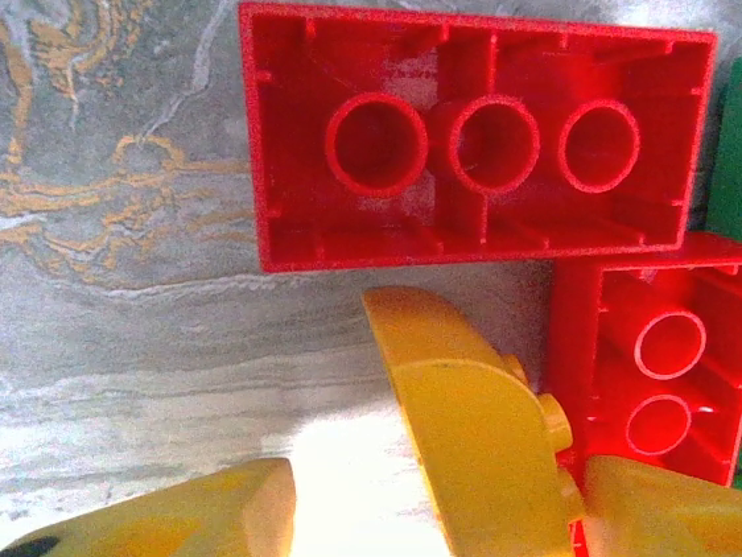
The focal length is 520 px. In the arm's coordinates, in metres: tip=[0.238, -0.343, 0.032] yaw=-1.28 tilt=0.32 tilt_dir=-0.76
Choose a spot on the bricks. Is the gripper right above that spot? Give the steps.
Bricks: at (477, 133)
Spot straight below the gripper: (436, 485)
Offset right in the picture ≈ 0.008 m
Offset up in the picture ≈ 0.061 m
Picture right, in the arm's axes = (cos(yaw), sin(yaw)) = (cos(-1.28), sin(-1.28)) = (0.287, -0.958)
Picture up, in the arm's axes = (-sin(yaw), cos(yaw)) = (0.958, 0.287)
Move = offset right × picture right + offset up × picture up = 0.008 × (0.287, -0.958) + 0.061 × (0.958, 0.287) = (0.061, 0.010) m
Goal = tip + move = (0.238, -0.343) + (0.061, 0.010) = (0.299, -0.333) m
Distance to move = √(0.061² + 0.010²) = 0.062 m
Lined up (within 0.02 m)? 0.062 ≥ 0.02, so no
